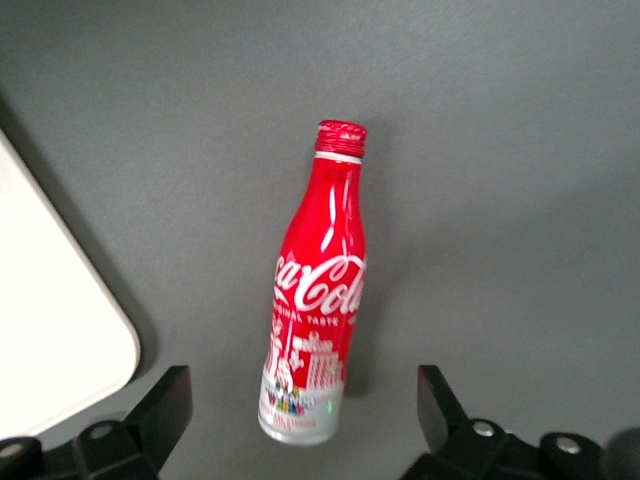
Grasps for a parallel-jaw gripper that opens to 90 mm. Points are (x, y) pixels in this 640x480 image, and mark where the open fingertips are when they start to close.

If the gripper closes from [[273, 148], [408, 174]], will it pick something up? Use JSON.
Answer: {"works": false, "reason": "off_balance"}

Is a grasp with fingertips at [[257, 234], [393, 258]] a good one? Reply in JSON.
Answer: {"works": true}

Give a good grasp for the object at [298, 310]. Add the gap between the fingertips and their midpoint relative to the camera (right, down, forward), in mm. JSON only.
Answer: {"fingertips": [[262, 270], [378, 290]], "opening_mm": 72, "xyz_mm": [-3, 24, 235]}

